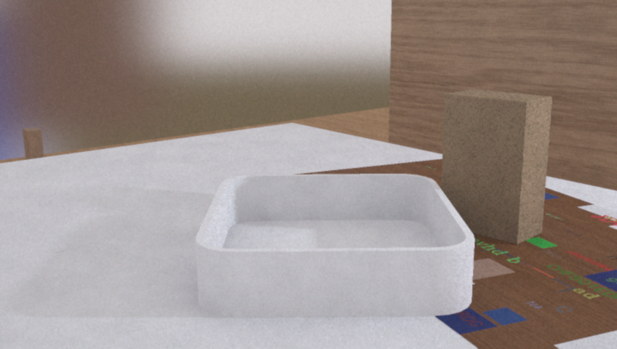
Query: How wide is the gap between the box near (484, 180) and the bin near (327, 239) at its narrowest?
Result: 0.012 m
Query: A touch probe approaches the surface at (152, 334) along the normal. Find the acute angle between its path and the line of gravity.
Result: 0°
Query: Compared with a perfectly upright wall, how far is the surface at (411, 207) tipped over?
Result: 0°
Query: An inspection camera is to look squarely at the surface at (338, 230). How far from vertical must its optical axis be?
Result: 0°
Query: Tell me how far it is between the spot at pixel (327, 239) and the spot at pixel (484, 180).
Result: 0.162 m
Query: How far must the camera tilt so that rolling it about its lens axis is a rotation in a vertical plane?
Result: 14°
